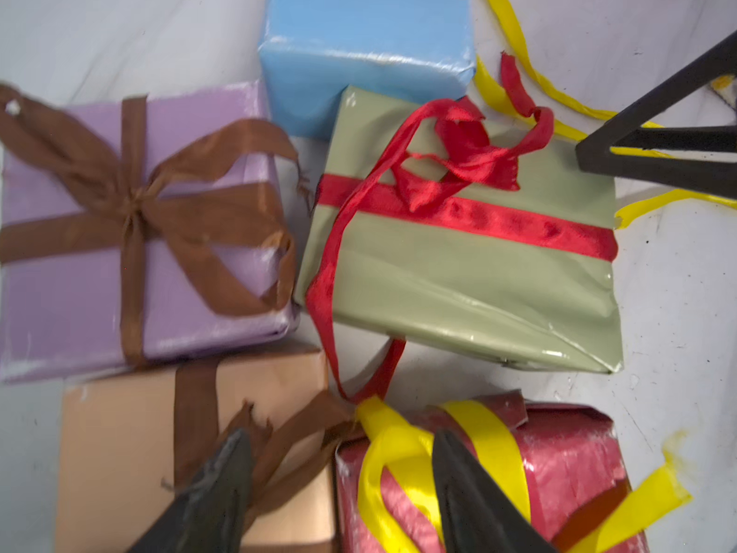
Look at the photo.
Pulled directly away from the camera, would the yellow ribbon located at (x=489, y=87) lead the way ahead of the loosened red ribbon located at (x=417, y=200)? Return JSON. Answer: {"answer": "yes"}
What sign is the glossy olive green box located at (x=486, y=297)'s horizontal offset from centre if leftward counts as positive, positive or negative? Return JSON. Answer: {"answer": "negative"}
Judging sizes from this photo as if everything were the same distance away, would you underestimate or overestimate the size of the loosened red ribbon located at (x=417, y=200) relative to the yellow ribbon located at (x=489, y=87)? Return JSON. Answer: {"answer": "overestimate"}
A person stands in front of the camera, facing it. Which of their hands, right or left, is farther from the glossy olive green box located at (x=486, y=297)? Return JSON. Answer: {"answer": "right"}
